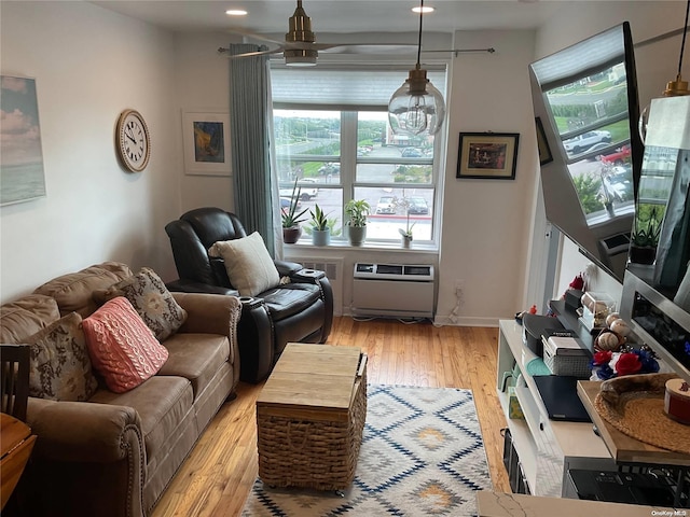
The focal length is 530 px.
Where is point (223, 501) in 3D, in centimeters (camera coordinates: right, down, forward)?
(-56, 113, 245)

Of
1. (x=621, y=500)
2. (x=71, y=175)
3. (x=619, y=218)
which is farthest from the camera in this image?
(x=71, y=175)

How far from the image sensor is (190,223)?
3930mm

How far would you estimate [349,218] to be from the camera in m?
4.86

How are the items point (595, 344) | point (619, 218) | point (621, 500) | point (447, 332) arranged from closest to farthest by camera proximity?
point (621, 500) → point (619, 218) → point (595, 344) → point (447, 332)

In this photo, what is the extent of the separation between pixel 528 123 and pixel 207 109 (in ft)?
8.91

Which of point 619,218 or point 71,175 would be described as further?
point 71,175

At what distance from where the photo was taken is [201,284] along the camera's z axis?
144 inches

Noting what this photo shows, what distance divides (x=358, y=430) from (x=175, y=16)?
318 centimetres

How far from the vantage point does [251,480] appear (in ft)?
8.51

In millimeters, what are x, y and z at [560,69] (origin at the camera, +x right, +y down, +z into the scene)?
(891, -784, 2189)

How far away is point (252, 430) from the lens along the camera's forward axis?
303cm

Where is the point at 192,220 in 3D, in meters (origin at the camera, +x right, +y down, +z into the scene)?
(-1.14, -0.29, 3.95)

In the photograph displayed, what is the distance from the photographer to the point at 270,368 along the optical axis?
140 inches

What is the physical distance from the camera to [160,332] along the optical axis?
9.80 feet

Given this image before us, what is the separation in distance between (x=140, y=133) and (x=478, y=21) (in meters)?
2.64

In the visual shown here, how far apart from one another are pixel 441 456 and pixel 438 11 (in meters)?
2.80

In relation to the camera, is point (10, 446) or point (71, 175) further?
point (71, 175)

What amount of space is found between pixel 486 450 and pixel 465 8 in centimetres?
272

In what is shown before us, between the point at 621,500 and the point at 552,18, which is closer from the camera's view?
the point at 621,500

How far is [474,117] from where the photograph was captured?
14.1 feet

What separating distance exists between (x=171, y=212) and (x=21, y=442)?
3.17 m

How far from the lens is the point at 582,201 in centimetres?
220
